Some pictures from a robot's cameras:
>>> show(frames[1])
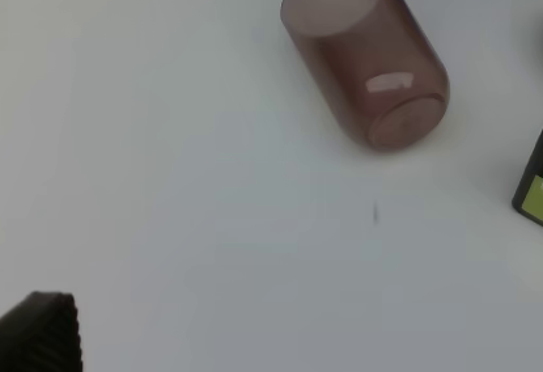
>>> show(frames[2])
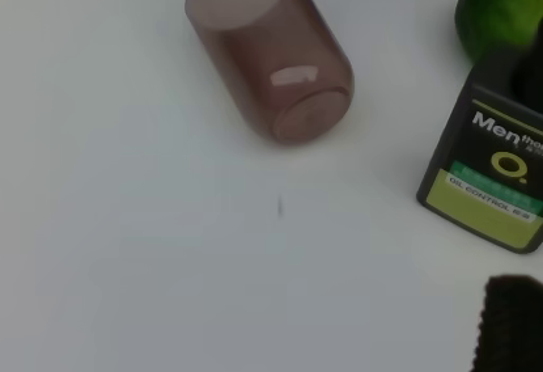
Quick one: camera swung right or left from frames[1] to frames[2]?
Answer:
right
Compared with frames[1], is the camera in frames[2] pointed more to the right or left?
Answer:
right
